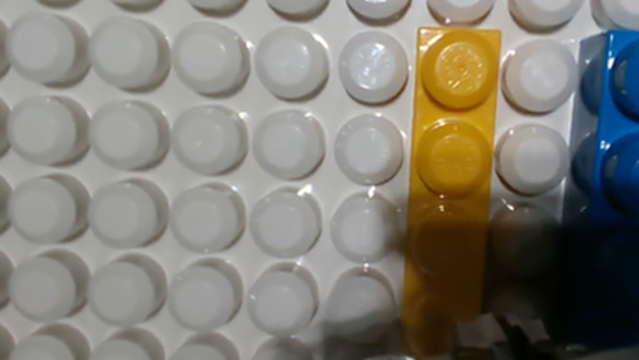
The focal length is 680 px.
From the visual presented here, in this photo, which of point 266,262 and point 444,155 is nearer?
point 444,155

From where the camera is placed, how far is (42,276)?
28.5 centimetres

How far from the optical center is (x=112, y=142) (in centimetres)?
27.2

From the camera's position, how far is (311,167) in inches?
10.63

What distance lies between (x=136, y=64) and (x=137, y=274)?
8.3cm

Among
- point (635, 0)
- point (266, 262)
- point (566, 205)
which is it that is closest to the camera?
point (635, 0)

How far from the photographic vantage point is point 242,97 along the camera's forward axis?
0.279 metres

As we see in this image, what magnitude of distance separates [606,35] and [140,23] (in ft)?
0.560

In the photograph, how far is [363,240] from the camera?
0.879ft

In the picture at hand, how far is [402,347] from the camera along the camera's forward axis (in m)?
0.275

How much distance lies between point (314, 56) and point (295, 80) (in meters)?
0.012

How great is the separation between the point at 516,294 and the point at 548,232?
0.029 metres

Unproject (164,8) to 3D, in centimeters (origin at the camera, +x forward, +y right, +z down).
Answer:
(27.7, -6.1, -6.8)

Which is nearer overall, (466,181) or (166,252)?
(466,181)

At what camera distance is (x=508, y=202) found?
0.267 meters

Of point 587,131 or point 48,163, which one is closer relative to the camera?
point 587,131

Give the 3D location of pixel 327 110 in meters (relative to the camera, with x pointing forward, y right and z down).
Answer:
(0.276, 0.003, -0.028)

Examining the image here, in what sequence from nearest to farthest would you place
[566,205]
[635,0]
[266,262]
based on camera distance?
[635,0], [566,205], [266,262]

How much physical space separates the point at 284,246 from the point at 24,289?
10.7cm

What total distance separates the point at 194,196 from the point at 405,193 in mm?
83

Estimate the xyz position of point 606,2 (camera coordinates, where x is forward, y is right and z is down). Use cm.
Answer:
(24.4, 10.6, -6.6)

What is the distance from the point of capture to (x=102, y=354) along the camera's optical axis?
28.7cm

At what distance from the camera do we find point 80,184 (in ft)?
0.947
